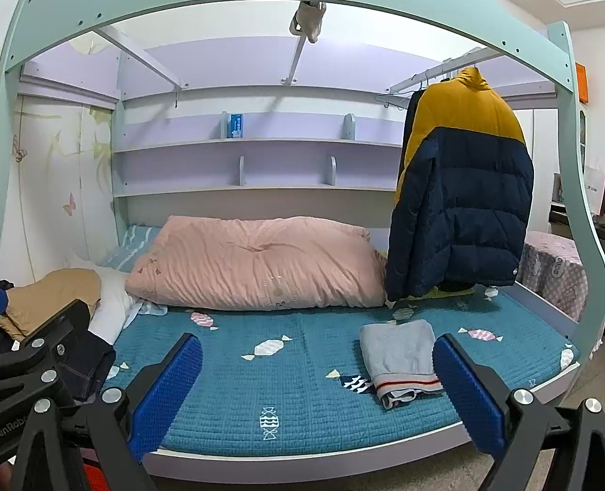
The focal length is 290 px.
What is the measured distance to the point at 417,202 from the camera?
2.580 feet

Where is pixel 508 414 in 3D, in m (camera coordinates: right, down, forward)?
(0.063, 0.052, 0.060)

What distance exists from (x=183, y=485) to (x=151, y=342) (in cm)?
51.8

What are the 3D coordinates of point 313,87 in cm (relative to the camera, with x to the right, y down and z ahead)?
(5.1, -84.2, 137.3)

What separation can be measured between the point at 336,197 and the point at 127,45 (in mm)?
1236

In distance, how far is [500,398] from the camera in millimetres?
67

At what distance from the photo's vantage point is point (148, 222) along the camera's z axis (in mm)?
1510

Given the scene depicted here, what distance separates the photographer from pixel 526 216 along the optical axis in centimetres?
79.9

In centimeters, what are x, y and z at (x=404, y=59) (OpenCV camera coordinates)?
(56.3, -106.7, 131.8)

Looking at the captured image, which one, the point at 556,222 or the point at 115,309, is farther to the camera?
the point at 556,222

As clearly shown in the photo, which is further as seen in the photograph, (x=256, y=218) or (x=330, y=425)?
(x=256, y=218)

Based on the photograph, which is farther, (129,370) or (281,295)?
(281,295)

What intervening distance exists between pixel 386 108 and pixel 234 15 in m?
1.000

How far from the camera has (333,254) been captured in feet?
3.392

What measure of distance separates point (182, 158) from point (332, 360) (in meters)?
1.240

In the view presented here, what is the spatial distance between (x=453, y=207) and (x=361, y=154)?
0.736 m

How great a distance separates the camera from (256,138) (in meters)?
1.344

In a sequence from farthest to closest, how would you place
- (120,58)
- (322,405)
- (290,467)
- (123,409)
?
(120,58), (322,405), (290,467), (123,409)

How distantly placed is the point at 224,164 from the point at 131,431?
1490mm

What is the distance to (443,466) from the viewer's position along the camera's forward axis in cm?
71.1

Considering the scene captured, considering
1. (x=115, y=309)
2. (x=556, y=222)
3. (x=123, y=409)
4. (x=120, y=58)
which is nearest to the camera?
(x=123, y=409)

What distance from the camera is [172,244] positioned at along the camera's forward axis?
1.086 metres

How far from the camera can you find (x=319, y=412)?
0.589 metres
